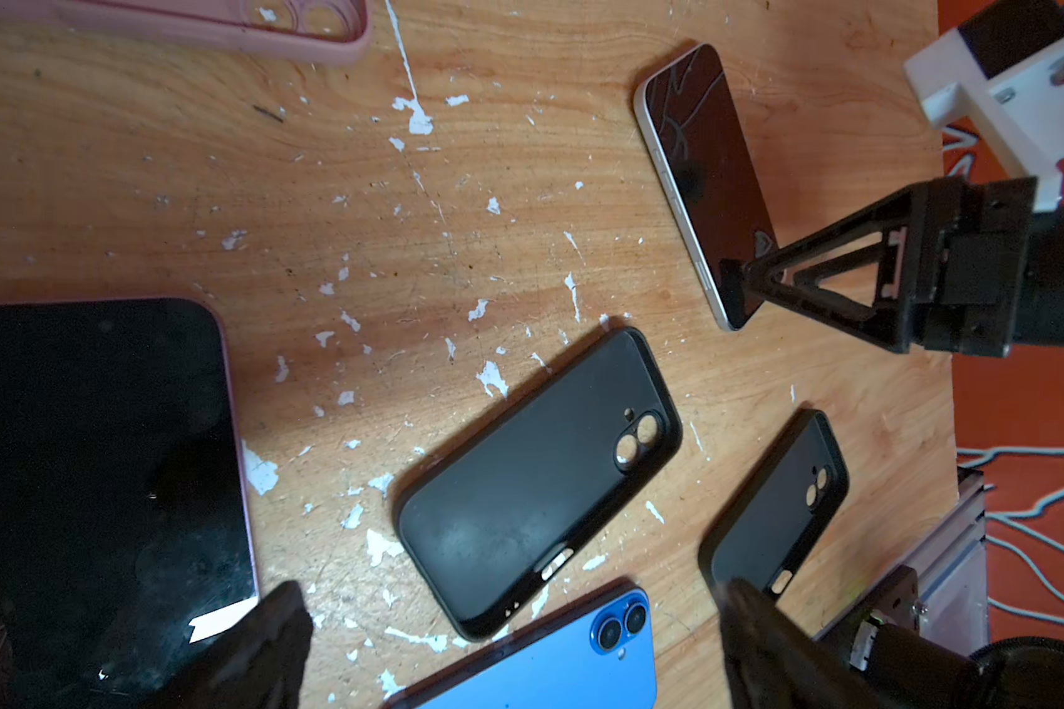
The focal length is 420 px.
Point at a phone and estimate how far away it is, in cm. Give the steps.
Location: (687, 118)
Opposite edges: (669, 64), (757, 308)
Span in the image = sqrt((757 - 669)^2 + (308 - 64)^2) = 259 px
Physical span ≈ 14.5 cm
Depth = focal length * physical span / span in the image = 420 * 14.5 / 259 = 23.5 cm
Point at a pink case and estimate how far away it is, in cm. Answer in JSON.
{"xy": [262, 27], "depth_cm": 14.7}
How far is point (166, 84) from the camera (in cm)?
13.5
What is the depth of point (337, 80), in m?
0.159
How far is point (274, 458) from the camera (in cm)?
15.2
